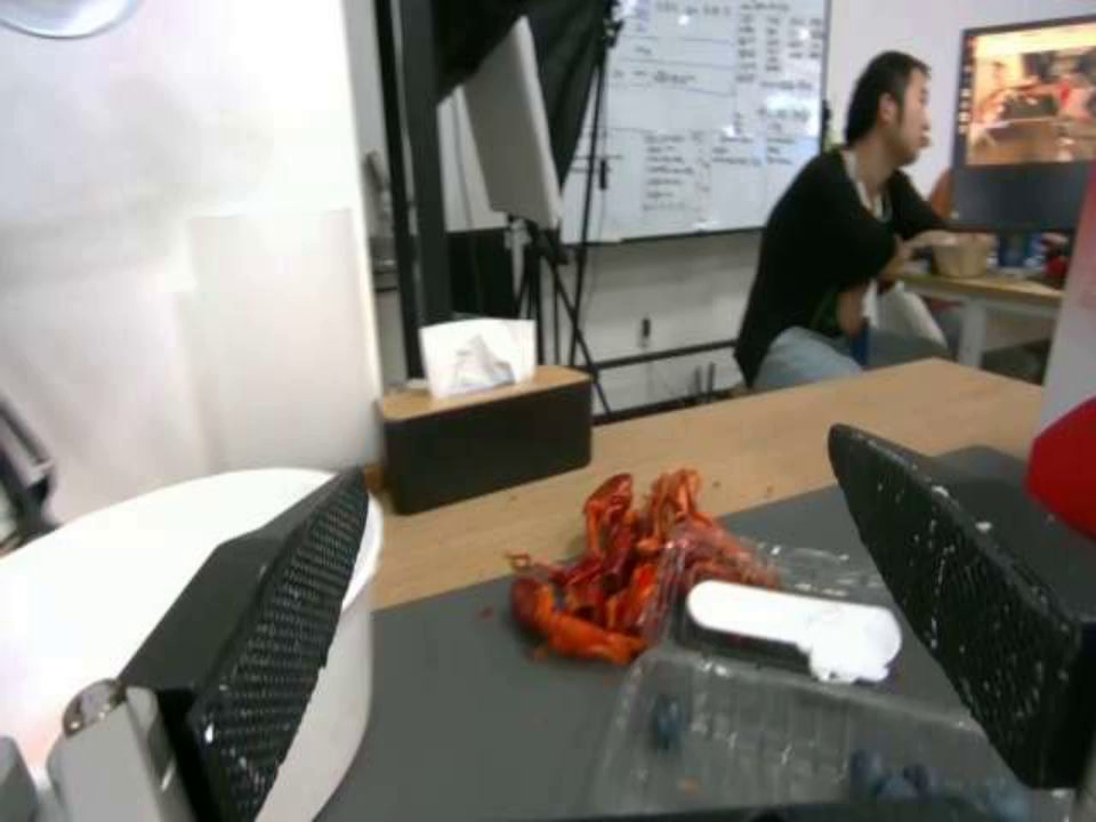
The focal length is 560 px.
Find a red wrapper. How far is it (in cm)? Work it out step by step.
Position in the image: (621, 573)
Edge pixels: (518, 622), (717, 519)
Size in the image = sqrt((717 - 518)^2 + (622 - 519)^2) = 224 px
True size ≈ 16.0 cm
Depth = focal length * true size / size in the image = 560 * 16.0 / 224 = 40.0 cm
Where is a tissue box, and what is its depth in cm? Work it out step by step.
Position in the image: (484, 435)
Edge pixels: (379, 454), (592, 423)
Size in the image = sqrt((592 - 379)^2 + (454 - 423)^2) = 215 px
True size ≈ 22.7 cm
Depth = focal length * true size / size in the image = 560 * 22.7 / 215 = 59.1 cm
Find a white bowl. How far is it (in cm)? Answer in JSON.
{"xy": [104, 596], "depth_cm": 34.7}
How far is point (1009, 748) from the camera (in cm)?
7.3
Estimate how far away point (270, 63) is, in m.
0.54
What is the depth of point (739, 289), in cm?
309.5
